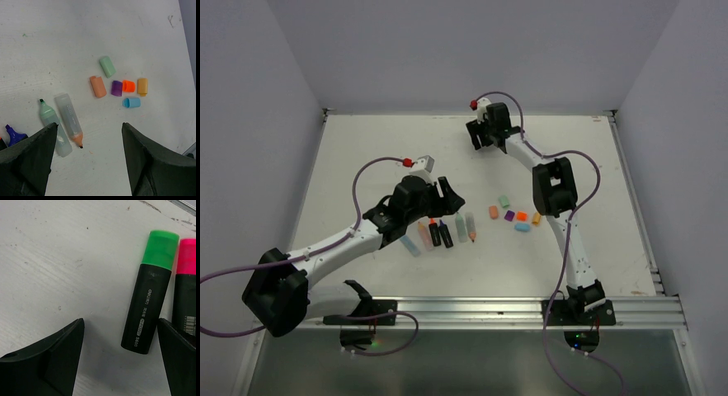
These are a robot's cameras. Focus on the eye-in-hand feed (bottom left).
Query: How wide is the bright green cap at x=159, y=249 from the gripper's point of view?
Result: 25 millimetres
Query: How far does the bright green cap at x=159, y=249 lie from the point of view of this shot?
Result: 147 millimetres
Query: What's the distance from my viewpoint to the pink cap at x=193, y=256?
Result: 148 millimetres
